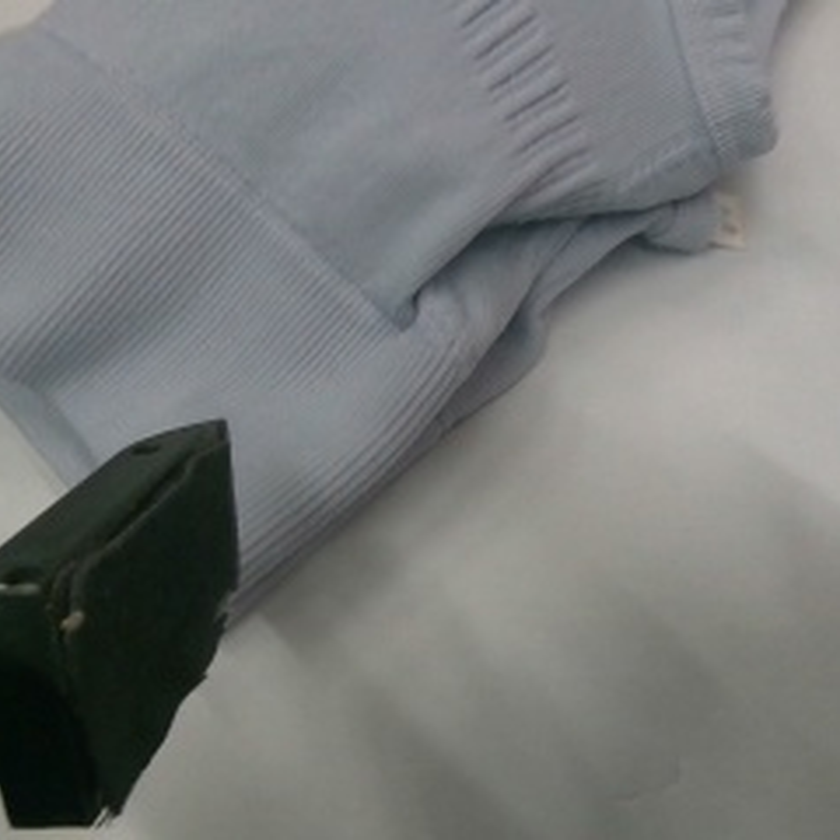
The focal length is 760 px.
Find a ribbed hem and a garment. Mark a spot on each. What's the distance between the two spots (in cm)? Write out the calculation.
Ribbed hem: pixel (722, 57), depth ≈ 14.8 cm
Garment: pixel (246, 211), depth ≈ 14.3 cm
Difference in the image plane ≈ 9.7 cm
Depth difference = 14.8 - 14.3 = 0.5 cm
Straight-line distance = sqrt(difference in the image plane^2 + depth difference^2) = sqrt(9.7^2 + 0.5^2) = 9.7 cm
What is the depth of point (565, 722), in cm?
12.0
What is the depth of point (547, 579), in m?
0.133
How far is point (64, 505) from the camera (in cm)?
7.2
